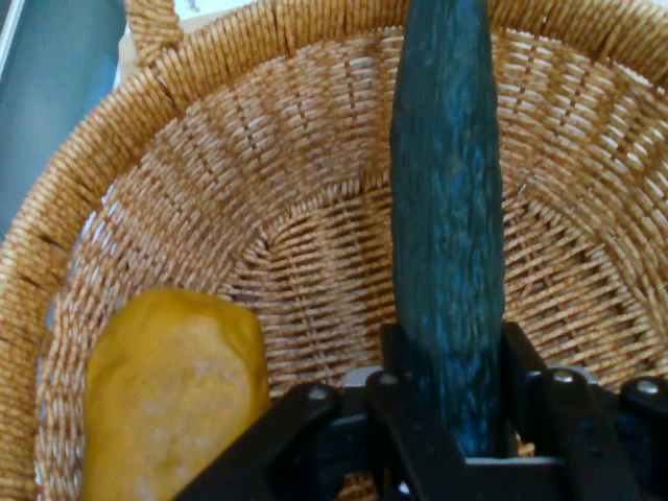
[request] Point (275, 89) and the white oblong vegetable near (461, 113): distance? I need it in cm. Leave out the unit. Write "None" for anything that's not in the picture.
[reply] None
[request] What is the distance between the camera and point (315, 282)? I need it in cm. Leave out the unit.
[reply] 25.9
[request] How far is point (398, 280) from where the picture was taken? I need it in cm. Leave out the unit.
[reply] 17.3
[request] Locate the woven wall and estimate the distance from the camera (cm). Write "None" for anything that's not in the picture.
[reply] (210, 136), 24.8 centimetres
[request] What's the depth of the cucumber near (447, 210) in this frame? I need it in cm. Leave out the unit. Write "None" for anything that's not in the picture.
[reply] 16.1
